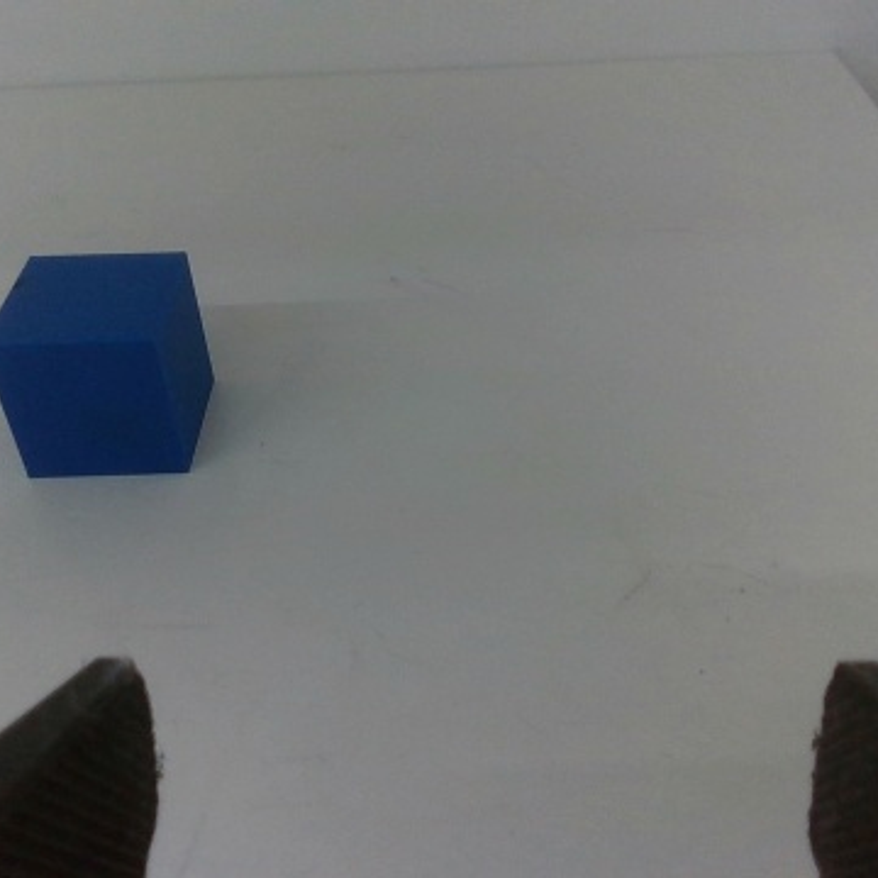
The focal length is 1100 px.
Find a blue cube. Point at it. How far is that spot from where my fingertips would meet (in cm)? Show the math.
Where the fingertips would meet: at (491, 730), depth ~ 11.9 cm
Blue cube: at (96, 340), depth ~ 31.5 cm
Forward = object depth - fingertip depth = 31.5 - 11.9 = 19.6 cm
Right of the fingertips ~ -10.2 cm
Down from the fingertips ~ -5.9 cm
Distance = sqrt(forward**2 + right**2 + down**2) = sqrt(19.6**2 + (-10.2)**2 + (-5.9)**2) = 22.9 cm
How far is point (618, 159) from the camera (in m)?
0.51
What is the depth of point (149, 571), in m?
0.32
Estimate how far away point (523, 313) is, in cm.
41.3
